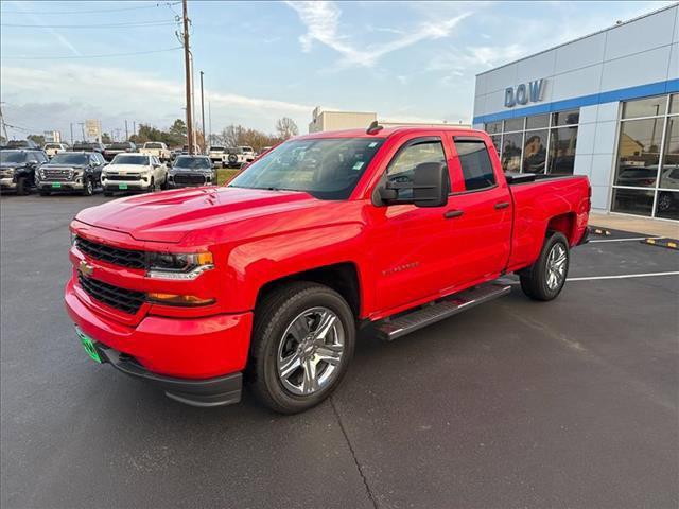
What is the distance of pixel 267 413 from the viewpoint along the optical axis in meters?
3.30

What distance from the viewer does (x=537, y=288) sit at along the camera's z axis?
18.7 feet

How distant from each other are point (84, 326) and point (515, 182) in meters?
4.44

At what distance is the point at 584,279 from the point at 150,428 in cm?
635

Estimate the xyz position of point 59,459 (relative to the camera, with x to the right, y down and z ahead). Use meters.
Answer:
(-1.64, 1.20, 2.77)

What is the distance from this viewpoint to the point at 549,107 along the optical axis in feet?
55.7

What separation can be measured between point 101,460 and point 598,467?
2894mm

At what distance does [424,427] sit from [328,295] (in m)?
1.08

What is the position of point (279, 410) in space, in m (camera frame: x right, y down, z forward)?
(-0.40, 1.04, 3.15)

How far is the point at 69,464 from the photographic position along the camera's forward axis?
8.94 ft

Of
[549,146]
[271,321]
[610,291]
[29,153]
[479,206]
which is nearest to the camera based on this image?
[271,321]

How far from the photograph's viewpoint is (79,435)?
3.02 m

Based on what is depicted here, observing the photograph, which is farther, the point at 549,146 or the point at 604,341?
the point at 549,146

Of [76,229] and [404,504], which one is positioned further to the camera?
[76,229]

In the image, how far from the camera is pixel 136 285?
2709 mm

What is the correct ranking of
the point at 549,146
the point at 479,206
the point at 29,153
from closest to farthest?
the point at 479,206 < the point at 549,146 < the point at 29,153

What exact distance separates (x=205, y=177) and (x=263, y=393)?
1788 cm

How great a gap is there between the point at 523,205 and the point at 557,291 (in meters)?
1.61

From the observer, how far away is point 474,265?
450 cm

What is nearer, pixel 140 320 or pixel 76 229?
pixel 140 320

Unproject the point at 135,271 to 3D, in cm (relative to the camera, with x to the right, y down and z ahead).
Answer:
(-118, 10, 273)

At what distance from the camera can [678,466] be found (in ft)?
9.04

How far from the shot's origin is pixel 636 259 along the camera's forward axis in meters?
8.44
